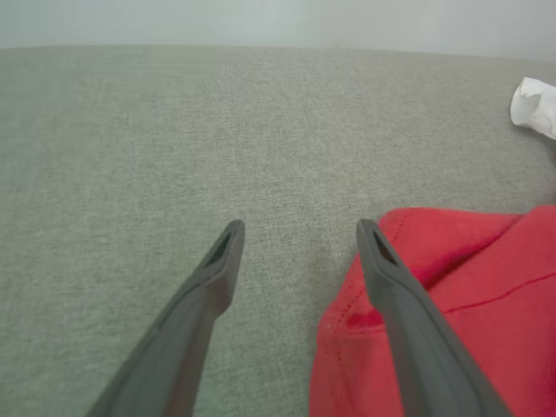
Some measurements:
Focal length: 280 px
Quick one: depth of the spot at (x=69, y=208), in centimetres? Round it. ~13 centimetres
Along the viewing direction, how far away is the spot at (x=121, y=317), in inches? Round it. ~4 inches
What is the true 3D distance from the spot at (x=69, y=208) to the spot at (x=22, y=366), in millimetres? ~67 millimetres
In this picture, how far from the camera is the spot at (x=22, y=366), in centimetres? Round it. ~10 centimetres
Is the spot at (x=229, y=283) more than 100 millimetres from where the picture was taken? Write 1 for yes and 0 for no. 0
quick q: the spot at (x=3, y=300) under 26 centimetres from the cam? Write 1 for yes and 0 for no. 1
